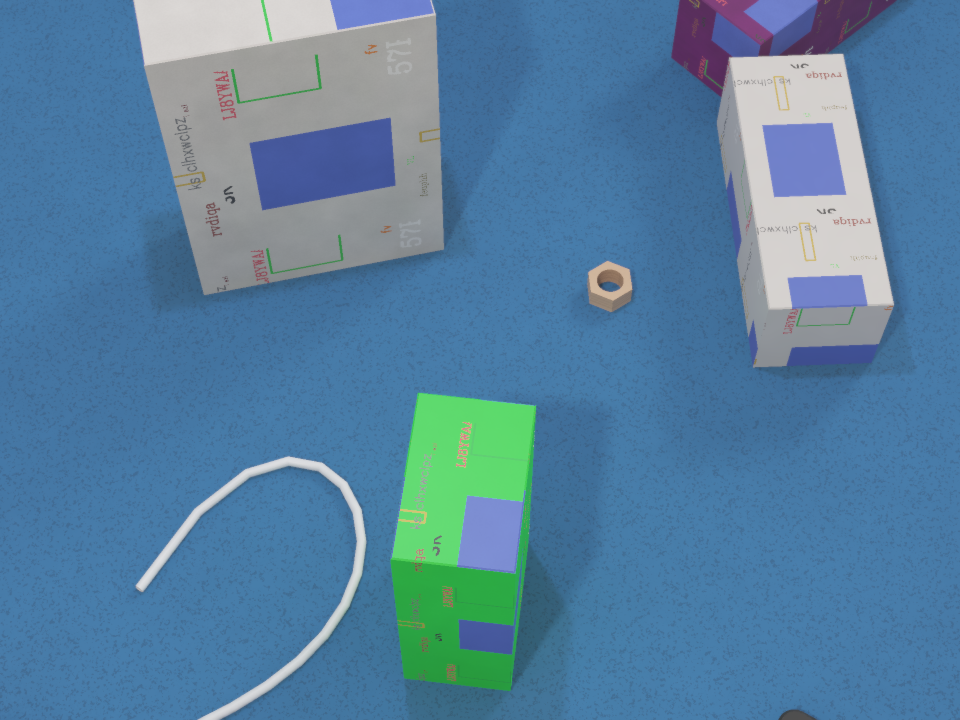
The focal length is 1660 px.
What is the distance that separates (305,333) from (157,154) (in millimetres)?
174

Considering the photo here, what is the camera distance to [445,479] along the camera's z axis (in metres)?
0.795

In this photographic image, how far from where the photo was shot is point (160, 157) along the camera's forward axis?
1096 mm

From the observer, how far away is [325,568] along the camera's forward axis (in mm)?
945

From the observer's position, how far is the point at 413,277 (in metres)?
1.047

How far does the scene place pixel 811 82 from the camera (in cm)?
104.2

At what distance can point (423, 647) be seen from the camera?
86.7 centimetres

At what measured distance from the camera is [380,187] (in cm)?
98.7

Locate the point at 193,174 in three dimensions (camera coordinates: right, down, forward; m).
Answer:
(-0.162, -0.105, 0.937)

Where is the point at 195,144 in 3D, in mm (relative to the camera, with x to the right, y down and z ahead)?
(-157, -119, 916)

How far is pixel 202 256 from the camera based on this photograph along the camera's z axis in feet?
3.297

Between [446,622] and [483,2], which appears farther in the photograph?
[483,2]

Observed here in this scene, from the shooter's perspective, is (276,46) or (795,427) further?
(795,427)

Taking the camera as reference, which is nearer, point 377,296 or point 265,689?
point 265,689

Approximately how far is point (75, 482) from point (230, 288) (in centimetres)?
15.7

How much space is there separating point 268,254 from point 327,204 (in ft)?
0.184

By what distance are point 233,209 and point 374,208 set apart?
86 mm
